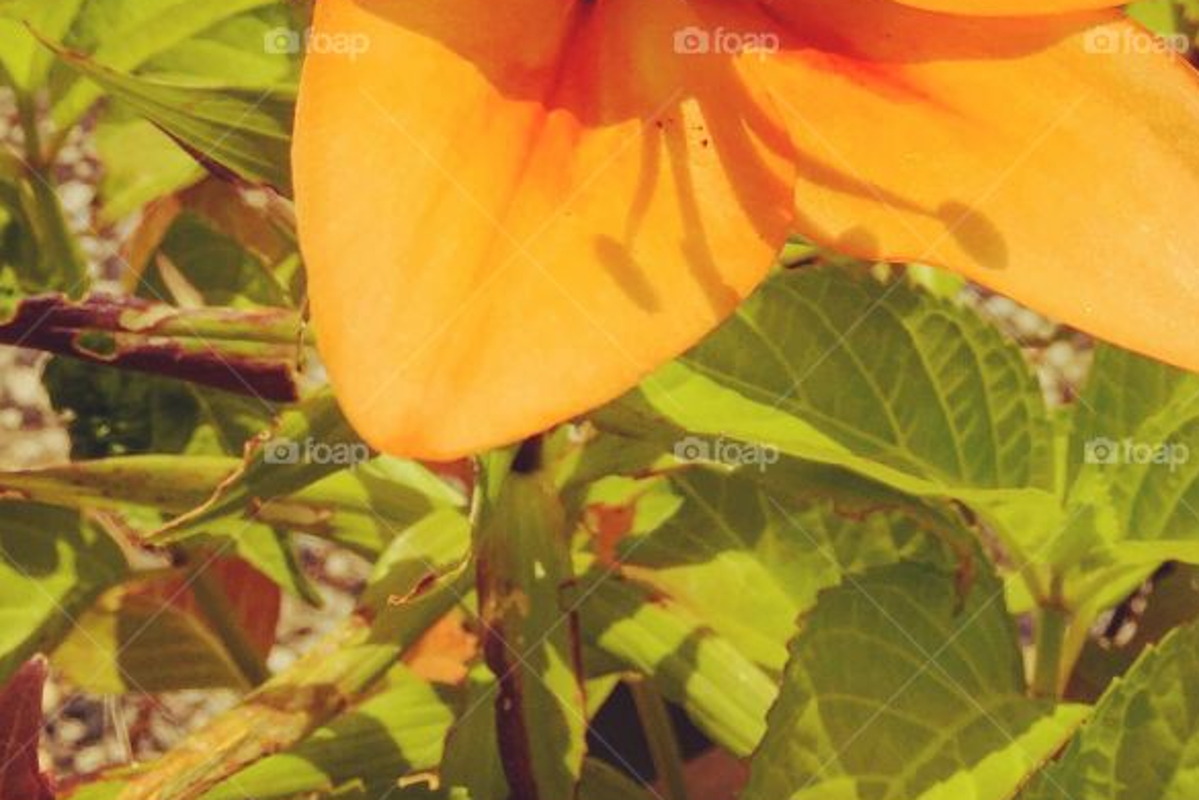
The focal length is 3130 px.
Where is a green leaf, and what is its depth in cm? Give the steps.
Position in the image: (855, 388)
Endpoints: (605, 413), (1040, 405)
Size in the image = √((1040 - 605)² + (413 - 405)²) = 435 px
Real size ≈ 4.1 cm
Depth = focal length × real size / size in the image = 3130 × 4.1 / 435 = 29.5 cm
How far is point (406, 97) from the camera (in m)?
0.262
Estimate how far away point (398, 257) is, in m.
0.251
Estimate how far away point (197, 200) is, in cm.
36.8
